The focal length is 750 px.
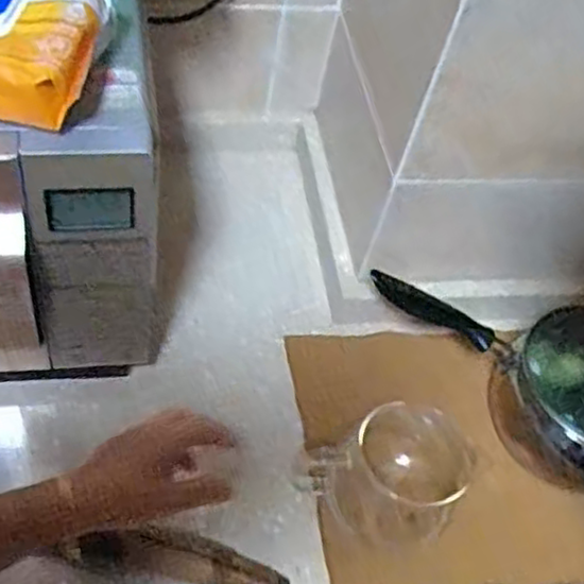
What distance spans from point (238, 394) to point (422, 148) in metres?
0.286

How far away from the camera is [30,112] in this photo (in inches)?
18.87

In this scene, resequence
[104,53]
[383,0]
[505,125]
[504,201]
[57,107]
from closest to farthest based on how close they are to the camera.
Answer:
[57,107]
[104,53]
[505,125]
[504,201]
[383,0]

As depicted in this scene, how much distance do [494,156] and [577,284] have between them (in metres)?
0.199

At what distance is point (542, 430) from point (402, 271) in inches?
8.13

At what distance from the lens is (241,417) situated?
2.347 ft

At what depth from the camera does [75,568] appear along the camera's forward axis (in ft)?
1.896

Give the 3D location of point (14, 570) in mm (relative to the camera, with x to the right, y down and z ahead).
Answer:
(-220, 221, 558)

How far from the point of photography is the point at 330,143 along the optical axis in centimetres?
95.7

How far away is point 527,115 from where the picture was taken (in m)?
0.678

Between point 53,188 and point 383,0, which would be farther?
point 383,0

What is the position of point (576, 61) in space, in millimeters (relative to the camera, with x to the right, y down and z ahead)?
(224, -183, 643)

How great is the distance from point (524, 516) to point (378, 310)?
9.79 inches

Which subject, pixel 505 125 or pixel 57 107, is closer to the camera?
pixel 57 107

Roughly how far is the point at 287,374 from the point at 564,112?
342 millimetres

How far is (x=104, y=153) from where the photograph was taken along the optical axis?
49.5 cm

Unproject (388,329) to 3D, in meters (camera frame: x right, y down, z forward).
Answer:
(0.101, 0.042, 0.820)

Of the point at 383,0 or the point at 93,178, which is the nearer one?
the point at 93,178

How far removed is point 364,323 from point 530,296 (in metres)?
0.176

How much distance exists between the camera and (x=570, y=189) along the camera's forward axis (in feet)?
2.484

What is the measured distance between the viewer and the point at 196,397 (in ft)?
2.370

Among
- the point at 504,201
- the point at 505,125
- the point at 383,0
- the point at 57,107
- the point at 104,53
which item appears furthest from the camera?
the point at 383,0

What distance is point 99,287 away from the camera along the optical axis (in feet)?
1.952
